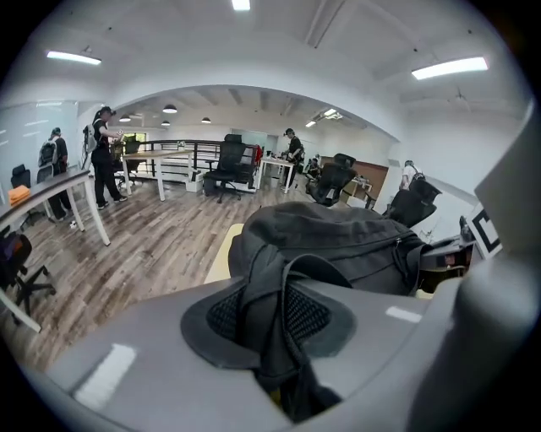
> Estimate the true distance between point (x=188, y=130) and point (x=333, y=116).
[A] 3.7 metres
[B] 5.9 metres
B
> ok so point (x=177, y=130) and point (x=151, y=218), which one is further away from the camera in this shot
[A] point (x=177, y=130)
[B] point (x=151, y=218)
A
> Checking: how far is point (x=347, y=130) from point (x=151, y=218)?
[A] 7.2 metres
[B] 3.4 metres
A
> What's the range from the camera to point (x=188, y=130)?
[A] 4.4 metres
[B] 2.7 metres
A
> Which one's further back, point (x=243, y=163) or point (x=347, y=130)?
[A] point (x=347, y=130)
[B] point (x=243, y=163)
A
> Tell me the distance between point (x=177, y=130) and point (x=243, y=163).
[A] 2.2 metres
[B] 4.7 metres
B
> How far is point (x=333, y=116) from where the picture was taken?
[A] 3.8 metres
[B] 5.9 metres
A
